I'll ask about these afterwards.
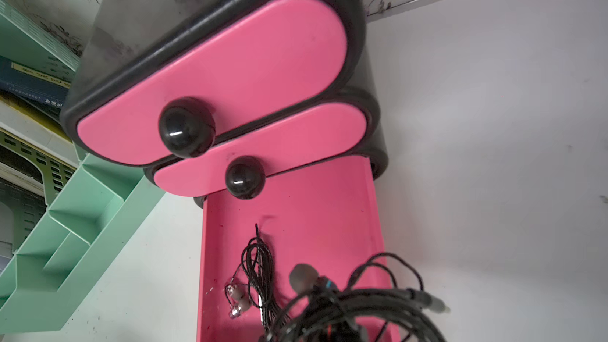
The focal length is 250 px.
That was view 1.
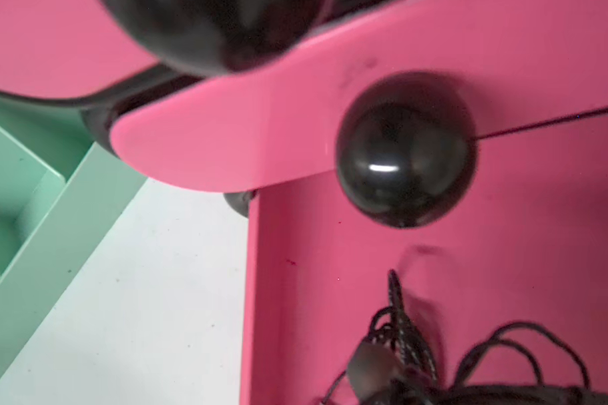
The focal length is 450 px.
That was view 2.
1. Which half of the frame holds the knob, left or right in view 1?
left
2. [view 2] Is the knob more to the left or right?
right
